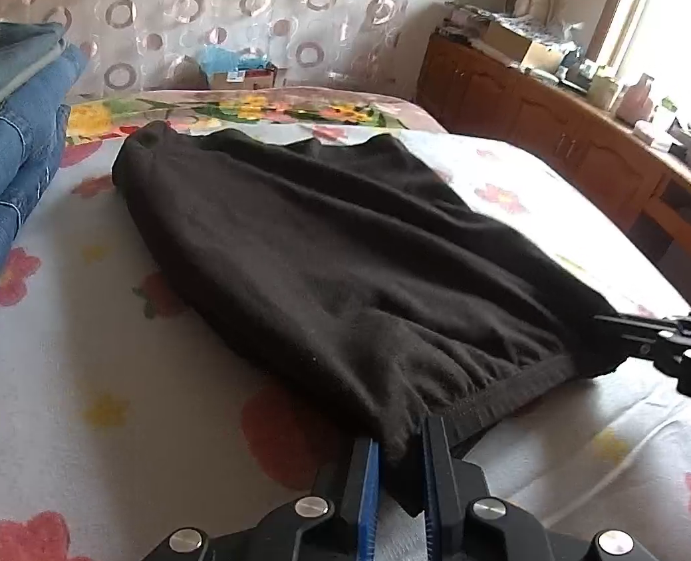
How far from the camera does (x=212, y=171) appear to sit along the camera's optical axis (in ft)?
0.77

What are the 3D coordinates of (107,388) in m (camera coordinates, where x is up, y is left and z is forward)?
(-0.039, 0.098, 0.142)

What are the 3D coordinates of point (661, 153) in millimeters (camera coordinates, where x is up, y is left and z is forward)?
(460, -1001, 1008)

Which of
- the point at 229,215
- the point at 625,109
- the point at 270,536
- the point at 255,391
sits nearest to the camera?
the point at 270,536

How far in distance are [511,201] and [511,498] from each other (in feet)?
0.85

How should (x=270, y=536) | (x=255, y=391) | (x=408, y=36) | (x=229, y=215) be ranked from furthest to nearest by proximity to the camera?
(x=408, y=36), (x=229, y=215), (x=255, y=391), (x=270, y=536)

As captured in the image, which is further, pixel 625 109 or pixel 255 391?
pixel 625 109

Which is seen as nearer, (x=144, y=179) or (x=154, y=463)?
(x=154, y=463)

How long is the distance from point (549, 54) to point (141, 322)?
1.86 meters

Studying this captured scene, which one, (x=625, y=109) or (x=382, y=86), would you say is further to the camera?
(x=382, y=86)

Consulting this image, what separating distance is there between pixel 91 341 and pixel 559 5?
219.9cm

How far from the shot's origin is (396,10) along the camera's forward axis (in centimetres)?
171.5

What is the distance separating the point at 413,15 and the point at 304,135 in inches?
74.55

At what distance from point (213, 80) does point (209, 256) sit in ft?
5.53

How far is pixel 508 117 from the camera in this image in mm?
1526

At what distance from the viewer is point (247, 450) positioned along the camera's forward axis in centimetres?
13.4

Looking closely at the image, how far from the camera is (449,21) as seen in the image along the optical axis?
1765mm

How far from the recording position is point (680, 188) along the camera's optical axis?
0.92 meters

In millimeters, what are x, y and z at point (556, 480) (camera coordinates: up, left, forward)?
(-81, -86, 138)

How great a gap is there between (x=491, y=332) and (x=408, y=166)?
0.440ft

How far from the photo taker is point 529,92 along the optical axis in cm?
139.9

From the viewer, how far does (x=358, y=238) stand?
200 millimetres

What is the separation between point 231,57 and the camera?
158.1 cm
